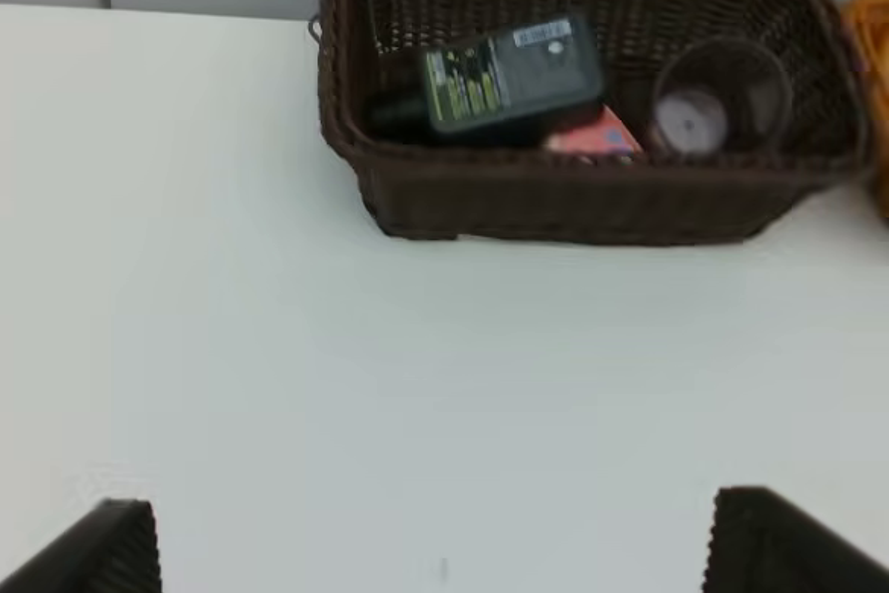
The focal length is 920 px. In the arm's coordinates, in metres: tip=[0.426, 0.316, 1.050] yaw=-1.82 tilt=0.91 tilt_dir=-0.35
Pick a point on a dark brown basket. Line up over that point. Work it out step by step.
Dark brown basket: pixel (553, 215)
Spot straight below the gripper: below the picture
Gap right in the picture ≈ 0.117 m
Gap up in the picture ≈ 0.253 m
Picture right, in the arm's axes = (cos(yaw), sin(yaw)) = (cos(-1.82), sin(-1.82)) = (-0.247, -0.969)
Picture up, in the arm's axes = (-sin(yaw), cos(yaw)) = (0.969, -0.247)
Move = gap right × picture right + gap up × picture up = 0.117 × (-0.247, -0.969) + 0.253 × (0.969, -0.247) = (0.216, -0.176) m
Target = tip + move = (0.426, 0.316) + (0.216, -0.176) = (0.642, 0.140) m
Length of the move = √(0.216² + (-0.176)²) = 0.279 m
Lined up already (within 0.02 m)? 0.279 ≥ 0.02, so no
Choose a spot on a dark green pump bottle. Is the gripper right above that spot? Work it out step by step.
Dark green pump bottle: pixel (511, 72)
Spot straight below the gripper: below the picture
Gap right in the picture ≈ 0.092 m
Gap up in the picture ≈ 0.332 m
Picture right, in the arm's axes = (cos(yaw), sin(yaw)) = (cos(-1.82), sin(-1.82)) = (-0.247, -0.969)
Picture up, in the arm's axes = (-sin(yaw), cos(yaw)) = (0.969, -0.247)
Move = gap right × picture right + gap up × picture up = 0.092 × (-0.247, -0.969) + 0.332 × (0.969, -0.247) = (0.299, -0.171) m
Target = tip + move = (0.426, 0.316) + (0.299, -0.171) = (0.725, 0.145) m
Length of the move = √(0.299² + (-0.171)²) = 0.344 m
Lined up (within 0.02 m)? 0.344 ≥ 0.02, so no
